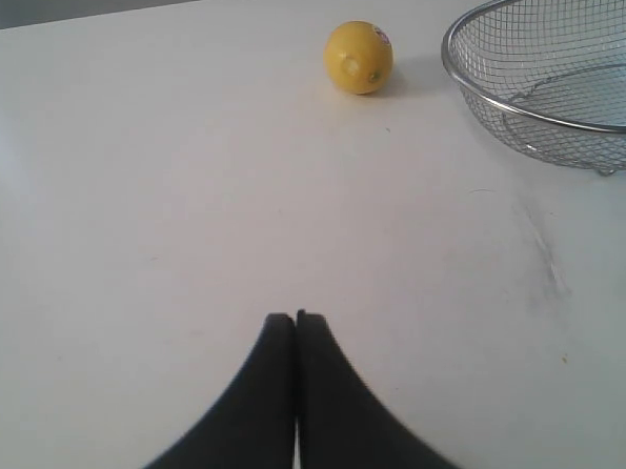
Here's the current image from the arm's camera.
The left-right offset of the yellow lemon with respect to the end effector is 5.4 centimeters to the right.
The basket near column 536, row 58 is located 38.3 centimeters from the end effector's fingertips.
Along where the gripper points, the separation between its tips and the yellow lemon is 33.0 centimeters.
